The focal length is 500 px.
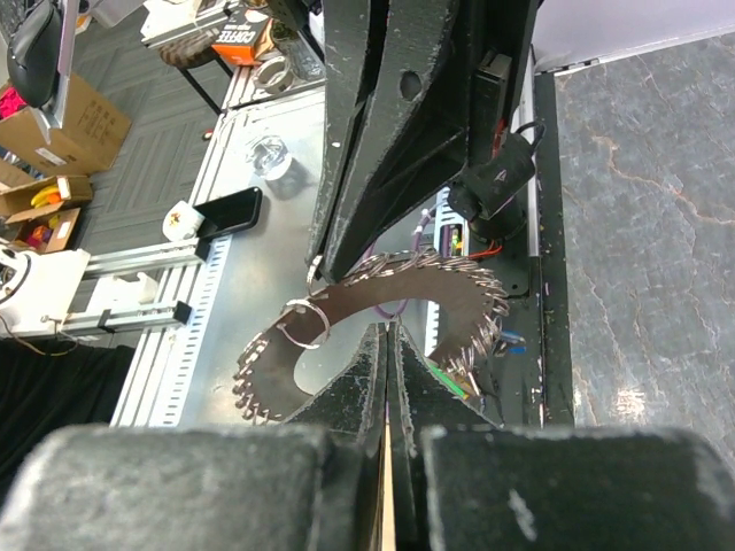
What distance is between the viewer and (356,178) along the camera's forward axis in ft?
0.571

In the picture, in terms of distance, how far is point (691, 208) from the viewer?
50.5 centimetres

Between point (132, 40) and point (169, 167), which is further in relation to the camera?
point (132, 40)

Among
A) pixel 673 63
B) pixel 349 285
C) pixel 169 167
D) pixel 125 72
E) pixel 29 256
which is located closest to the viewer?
pixel 349 285

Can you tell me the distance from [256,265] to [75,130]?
96.88 inches

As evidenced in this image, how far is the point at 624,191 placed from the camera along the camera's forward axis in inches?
21.55

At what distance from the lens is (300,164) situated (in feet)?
2.663

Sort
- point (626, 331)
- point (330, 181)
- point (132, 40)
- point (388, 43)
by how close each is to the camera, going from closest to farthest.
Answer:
point (388, 43)
point (330, 181)
point (626, 331)
point (132, 40)

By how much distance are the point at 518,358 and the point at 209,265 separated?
0.502 meters

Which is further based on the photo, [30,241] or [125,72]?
[125,72]

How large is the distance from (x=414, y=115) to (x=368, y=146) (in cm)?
1.8

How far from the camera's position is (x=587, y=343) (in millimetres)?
488

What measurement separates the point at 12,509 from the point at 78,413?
104.5 cm

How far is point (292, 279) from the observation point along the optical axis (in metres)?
0.700

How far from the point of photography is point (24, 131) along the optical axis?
2617mm

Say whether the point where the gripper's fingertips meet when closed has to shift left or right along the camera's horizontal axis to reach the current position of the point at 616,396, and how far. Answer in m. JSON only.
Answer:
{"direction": "right", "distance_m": 0.230}

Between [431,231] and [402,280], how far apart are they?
1.418ft

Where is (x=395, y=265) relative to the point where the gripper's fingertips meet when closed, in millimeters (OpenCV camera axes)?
(6, -22, 58)

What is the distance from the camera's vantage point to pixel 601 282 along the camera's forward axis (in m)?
0.511

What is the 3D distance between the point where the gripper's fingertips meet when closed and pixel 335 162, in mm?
66

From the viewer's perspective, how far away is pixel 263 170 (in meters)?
0.806

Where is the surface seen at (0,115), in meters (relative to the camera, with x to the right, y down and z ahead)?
(-1.978, -0.867, 2.765)

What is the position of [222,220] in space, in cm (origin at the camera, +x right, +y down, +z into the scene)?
(-23.2, -8.8, 81.0)

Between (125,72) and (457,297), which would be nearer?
(457,297)

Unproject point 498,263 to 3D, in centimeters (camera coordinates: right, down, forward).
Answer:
(15.3, -1.4, 56.5)

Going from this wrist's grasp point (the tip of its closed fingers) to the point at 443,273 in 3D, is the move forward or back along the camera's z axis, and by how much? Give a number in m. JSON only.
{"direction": "forward", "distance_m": 0.064}

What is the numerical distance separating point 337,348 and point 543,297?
0.828ft
